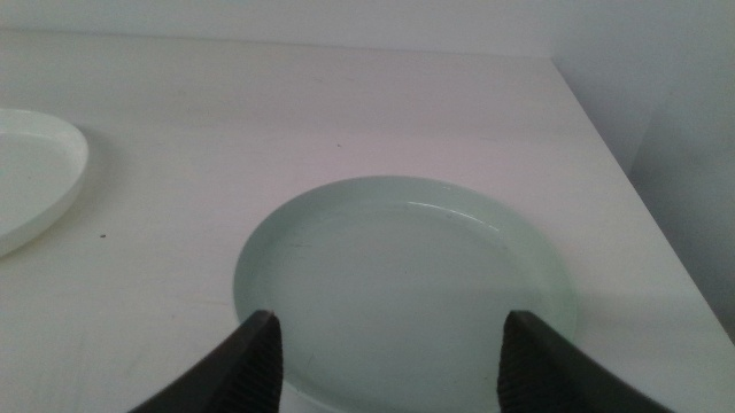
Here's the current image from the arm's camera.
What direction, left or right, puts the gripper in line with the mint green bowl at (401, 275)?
I'd say right.
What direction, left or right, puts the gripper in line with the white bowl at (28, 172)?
I'd say left.
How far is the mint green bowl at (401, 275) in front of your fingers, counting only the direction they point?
Around 7.1 inches to go.
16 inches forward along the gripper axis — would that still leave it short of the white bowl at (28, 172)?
No.
